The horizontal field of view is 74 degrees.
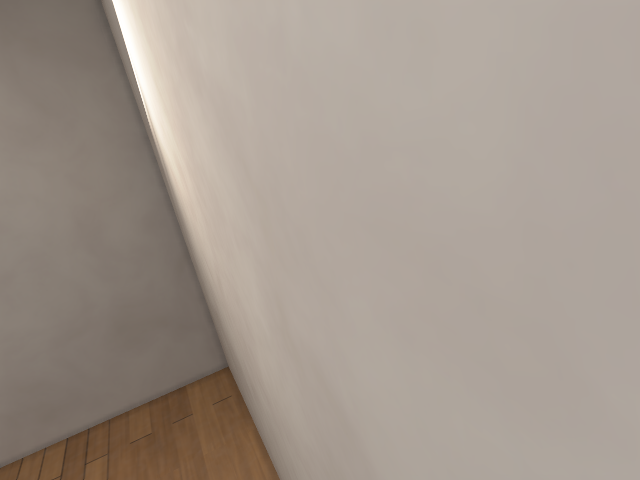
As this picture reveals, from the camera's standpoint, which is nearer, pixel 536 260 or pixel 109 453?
pixel 536 260

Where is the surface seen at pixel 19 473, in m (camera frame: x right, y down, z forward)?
(-1.531, 1.190, 2.174)

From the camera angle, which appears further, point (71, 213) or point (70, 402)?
point (70, 402)

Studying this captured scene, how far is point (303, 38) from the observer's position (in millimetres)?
248

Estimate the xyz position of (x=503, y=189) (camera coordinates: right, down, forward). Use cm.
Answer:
(6.4, -1.8, 14.9)

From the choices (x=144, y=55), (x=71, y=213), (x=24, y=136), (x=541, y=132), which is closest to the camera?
(x=541, y=132)

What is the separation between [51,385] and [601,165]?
2724 millimetres

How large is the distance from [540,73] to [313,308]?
0.332m

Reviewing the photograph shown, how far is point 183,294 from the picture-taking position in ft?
7.976

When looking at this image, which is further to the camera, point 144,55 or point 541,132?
point 144,55

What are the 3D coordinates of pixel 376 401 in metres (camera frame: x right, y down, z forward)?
(0.046, 0.131, 0.347)

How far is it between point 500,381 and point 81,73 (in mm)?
2312

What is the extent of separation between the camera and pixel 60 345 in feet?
7.299

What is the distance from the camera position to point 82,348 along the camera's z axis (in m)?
2.273

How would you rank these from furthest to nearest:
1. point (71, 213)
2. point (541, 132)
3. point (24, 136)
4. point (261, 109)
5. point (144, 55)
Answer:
point (71, 213) → point (24, 136) → point (144, 55) → point (261, 109) → point (541, 132)

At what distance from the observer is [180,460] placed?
2.024 m

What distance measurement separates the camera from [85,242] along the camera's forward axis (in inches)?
85.01

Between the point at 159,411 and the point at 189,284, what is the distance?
0.726 m

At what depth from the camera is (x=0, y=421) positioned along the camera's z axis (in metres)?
2.192

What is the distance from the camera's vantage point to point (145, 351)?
7.932ft

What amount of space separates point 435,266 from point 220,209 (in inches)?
24.15

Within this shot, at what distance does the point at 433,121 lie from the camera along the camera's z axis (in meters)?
0.170

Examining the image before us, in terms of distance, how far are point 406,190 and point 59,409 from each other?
271.1cm
